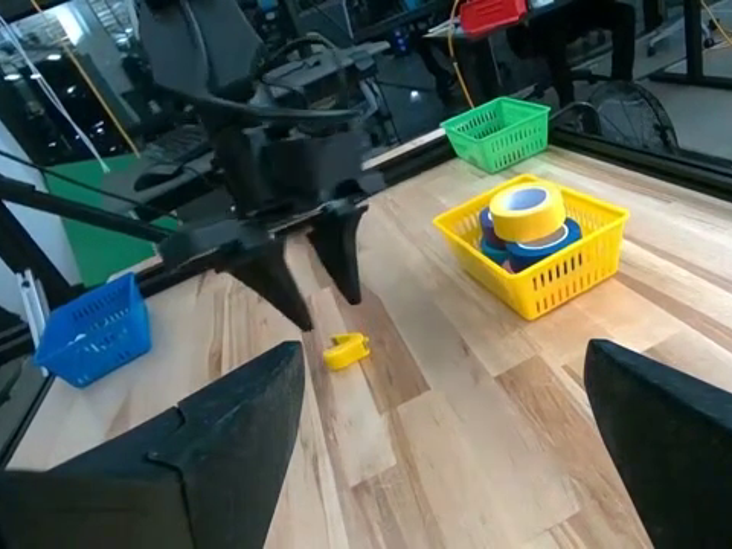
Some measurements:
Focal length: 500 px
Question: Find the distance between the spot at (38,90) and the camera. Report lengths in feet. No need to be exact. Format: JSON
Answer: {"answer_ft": 11}

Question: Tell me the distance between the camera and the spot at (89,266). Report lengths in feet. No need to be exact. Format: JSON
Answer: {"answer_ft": 8}

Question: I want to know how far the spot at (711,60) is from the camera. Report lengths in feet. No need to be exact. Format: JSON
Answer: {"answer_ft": 10}

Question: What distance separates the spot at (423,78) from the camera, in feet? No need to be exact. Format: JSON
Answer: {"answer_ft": 11}

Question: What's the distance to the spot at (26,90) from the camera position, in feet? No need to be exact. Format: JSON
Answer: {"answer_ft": 11}

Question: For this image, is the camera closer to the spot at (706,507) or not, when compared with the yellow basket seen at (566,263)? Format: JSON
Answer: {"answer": true}

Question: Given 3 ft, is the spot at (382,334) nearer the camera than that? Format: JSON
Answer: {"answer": true}

